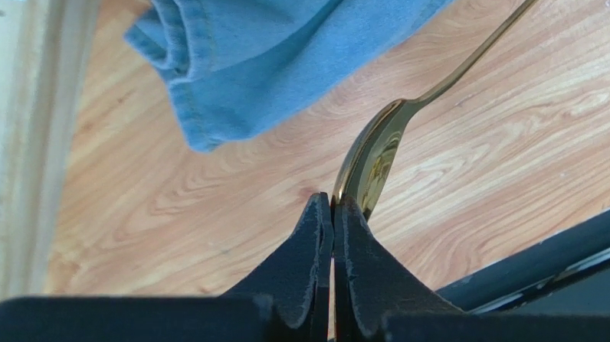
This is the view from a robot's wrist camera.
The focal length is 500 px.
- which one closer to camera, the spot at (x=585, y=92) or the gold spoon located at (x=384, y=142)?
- That's the gold spoon located at (x=384, y=142).
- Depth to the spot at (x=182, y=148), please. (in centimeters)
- It's about 38.7 centimeters away.
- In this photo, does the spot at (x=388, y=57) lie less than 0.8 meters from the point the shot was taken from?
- Yes
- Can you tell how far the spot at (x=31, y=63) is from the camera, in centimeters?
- The depth is 33.2 centimeters.
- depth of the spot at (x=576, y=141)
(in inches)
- About 12.5 inches.
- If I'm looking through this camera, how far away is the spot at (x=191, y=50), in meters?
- Looks like 0.275 meters.
